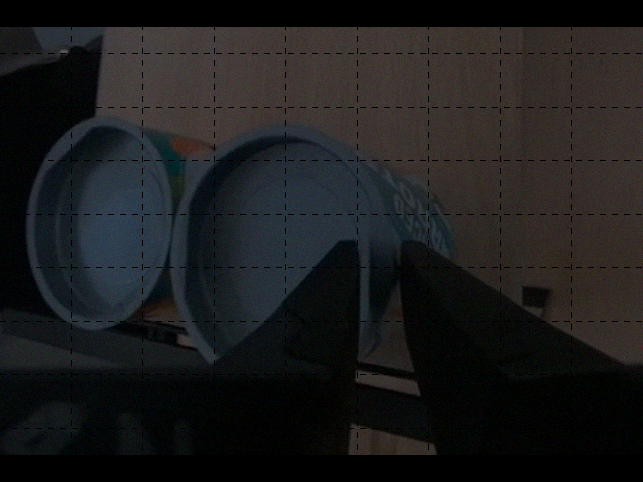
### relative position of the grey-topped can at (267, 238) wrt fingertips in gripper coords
left 28 mm, up 4 mm, forward 7 mm

